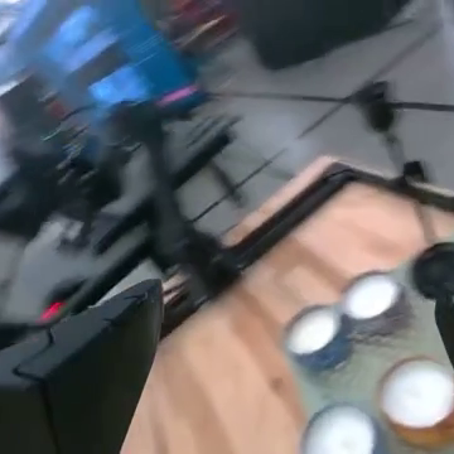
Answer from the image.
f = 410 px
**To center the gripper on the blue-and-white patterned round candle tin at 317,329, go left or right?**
Right.

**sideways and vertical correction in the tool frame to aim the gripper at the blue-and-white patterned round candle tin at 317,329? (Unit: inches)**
Right: 1.6 inches, down: 6.8 inches.

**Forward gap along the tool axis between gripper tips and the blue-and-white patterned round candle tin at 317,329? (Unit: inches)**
9.3 inches.

